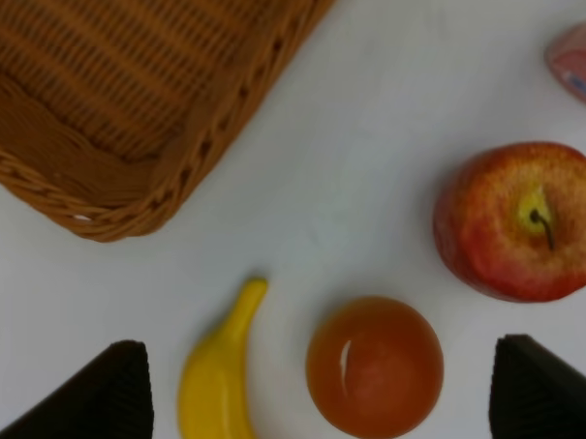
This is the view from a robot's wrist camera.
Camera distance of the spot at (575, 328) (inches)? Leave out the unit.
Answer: 11.9
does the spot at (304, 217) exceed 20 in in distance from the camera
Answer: nope
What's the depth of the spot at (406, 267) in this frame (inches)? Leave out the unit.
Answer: 12.1
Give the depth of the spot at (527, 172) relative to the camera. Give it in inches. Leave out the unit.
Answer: 9.6
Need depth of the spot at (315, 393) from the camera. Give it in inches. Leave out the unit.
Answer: 10.9
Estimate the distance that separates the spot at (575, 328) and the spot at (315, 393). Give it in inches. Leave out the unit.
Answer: 5.4
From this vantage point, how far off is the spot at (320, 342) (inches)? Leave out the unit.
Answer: 10.9
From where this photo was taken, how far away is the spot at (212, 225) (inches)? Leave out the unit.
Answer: 12.3
